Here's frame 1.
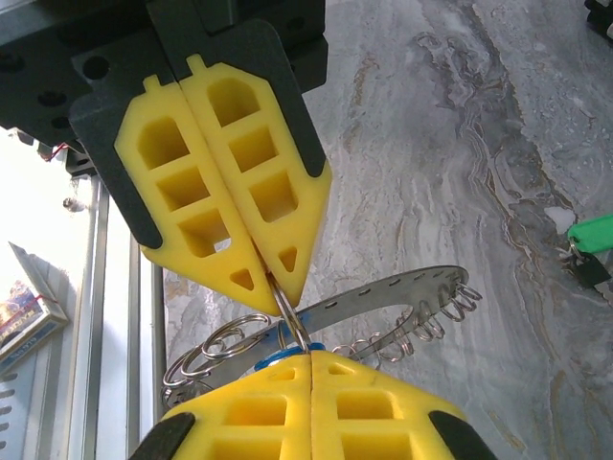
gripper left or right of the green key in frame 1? left
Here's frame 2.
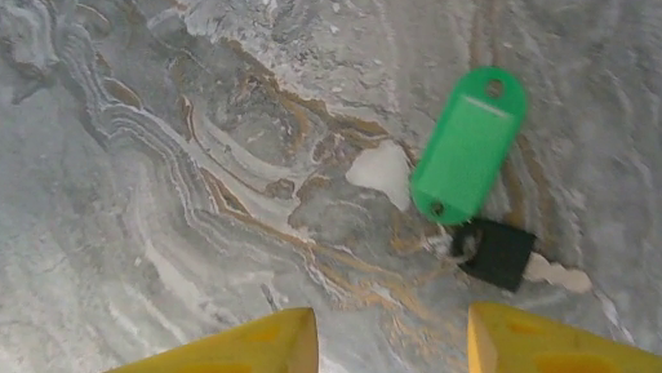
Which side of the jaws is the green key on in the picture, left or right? right
